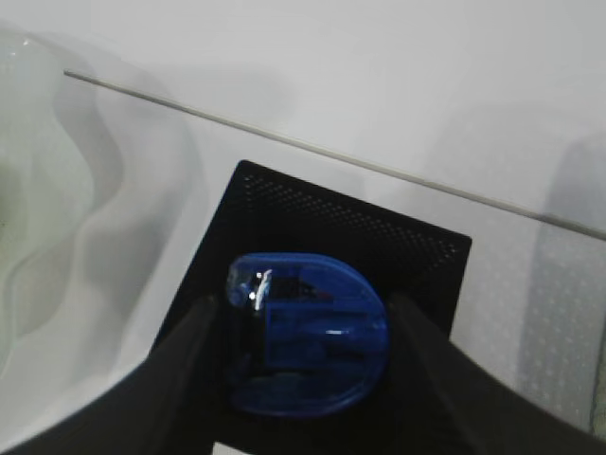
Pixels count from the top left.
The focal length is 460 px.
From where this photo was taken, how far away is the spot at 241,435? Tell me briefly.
Around 11.5 cm.

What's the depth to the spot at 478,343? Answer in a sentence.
The camera is 22.8 cm from the spot at 478,343.

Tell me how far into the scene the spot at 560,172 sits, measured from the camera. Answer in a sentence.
The spot at 560,172 sits about 26.7 cm away.

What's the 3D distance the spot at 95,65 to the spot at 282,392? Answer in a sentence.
I'd say 24.5 cm.

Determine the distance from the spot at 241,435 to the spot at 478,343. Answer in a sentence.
My estimate is 15.1 cm.

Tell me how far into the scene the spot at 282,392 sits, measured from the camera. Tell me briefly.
Somewhere near 10.9 cm.

